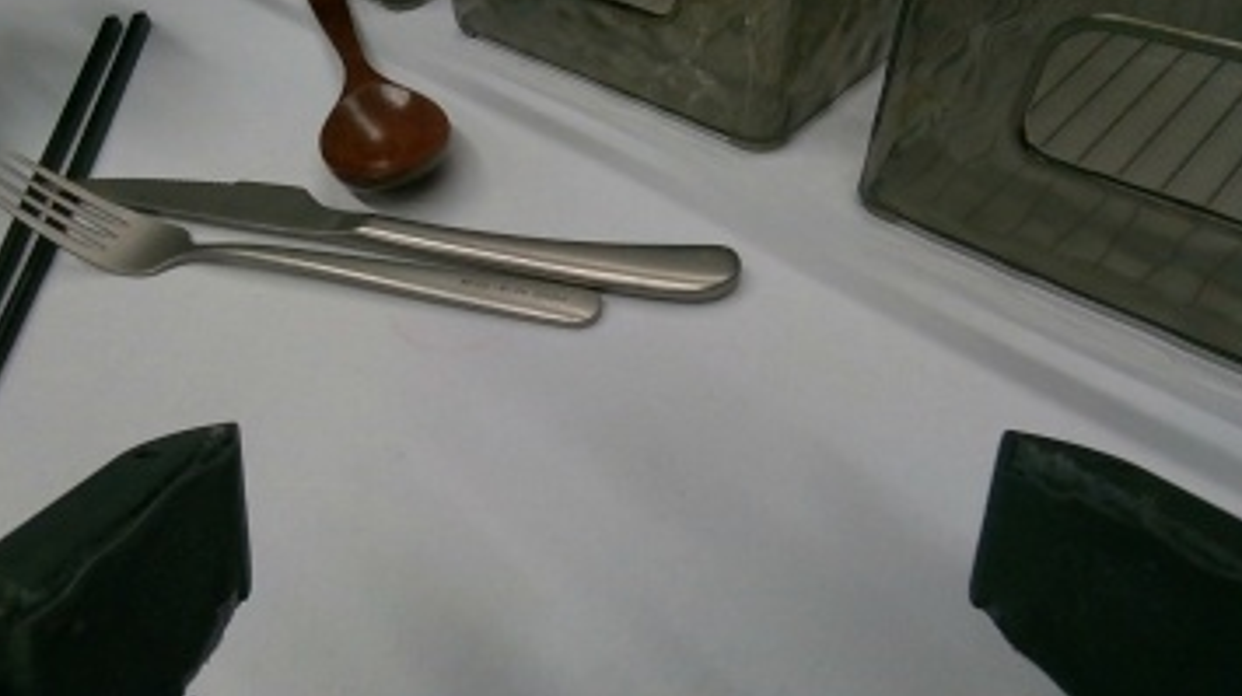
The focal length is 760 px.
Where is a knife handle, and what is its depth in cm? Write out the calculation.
Position in the image: (659, 271)
Opposite edges: (374, 243), (737, 276)
Size in the image = sqrt((737 - 374)^2 + (276 - 243)^2) = 364 px
Actual size ≈ 10.2 cm
Distance from the camera = focal length * actual size / size in the image = 760 * 10.2 / 364 = 21.3 cm
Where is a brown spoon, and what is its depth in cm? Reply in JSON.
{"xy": [386, 131], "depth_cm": 23.0}
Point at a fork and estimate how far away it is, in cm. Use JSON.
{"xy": [131, 243], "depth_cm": 23.6}
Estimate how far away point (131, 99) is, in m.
0.303
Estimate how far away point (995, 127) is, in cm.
17.1
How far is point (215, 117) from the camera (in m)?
0.285
